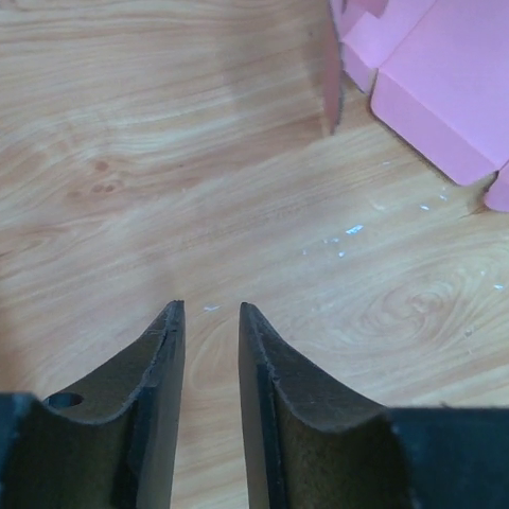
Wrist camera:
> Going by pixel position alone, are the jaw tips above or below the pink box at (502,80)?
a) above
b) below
b
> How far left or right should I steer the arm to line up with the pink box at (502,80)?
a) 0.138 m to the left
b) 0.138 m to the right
b
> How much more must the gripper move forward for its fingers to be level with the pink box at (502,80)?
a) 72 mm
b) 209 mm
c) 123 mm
c
